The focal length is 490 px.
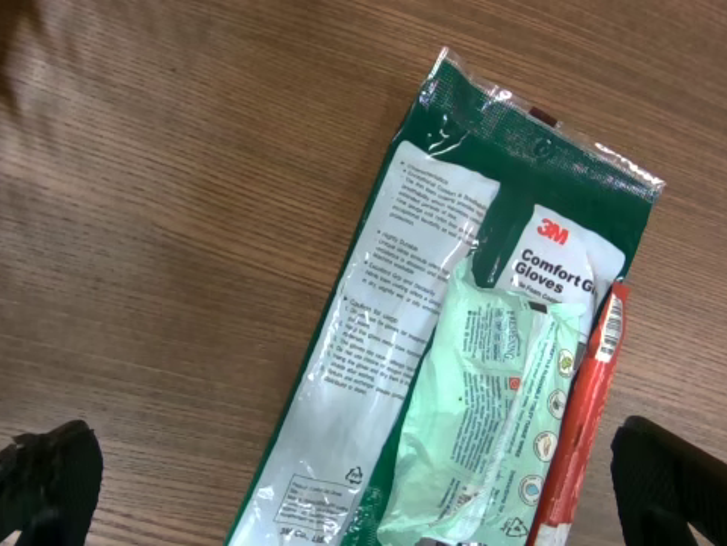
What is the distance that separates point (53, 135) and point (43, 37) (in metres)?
0.043

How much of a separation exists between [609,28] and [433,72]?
0.358ft

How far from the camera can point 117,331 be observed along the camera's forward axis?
0.708ft

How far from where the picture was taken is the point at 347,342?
218 millimetres

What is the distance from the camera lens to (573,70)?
256 mm

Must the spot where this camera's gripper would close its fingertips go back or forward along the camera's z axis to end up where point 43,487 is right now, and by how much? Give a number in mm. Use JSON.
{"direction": "back", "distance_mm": 20}

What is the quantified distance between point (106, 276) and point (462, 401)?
163mm

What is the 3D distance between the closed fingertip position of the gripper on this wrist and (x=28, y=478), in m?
0.053

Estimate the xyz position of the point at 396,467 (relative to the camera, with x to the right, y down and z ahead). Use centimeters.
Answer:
(1.4, 8.5, 21.5)

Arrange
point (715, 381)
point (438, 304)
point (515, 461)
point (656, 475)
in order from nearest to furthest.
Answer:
point (656, 475)
point (515, 461)
point (438, 304)
point (715, 381)

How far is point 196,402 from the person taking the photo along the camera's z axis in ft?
0.728

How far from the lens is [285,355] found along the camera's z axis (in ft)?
0.752

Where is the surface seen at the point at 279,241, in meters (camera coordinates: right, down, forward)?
(-0.039, -0.014, 0.229)

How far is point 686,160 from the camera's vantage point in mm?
269

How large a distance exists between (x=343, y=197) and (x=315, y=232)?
0.069 ft

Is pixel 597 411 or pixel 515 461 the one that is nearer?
pixel 515 461

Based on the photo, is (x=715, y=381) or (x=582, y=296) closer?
(x=582, y=296)

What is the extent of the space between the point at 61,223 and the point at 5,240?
0.93 inches

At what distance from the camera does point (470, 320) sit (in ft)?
0.659

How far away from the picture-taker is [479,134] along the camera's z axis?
23.4cm

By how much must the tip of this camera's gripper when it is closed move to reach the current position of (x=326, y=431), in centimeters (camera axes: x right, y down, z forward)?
(-1.4, 3.6, 12.1)

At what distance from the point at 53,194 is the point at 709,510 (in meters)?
0.242

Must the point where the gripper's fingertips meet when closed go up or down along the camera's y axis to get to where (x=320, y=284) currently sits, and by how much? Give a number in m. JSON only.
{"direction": "up", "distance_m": 0.029}

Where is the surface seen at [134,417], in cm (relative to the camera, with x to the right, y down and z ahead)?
(-10.3, 6.5, 21.7)

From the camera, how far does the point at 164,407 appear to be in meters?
0.220

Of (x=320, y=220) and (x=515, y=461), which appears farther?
(x=320, y=220)

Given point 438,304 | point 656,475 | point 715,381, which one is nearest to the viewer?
point 656,475
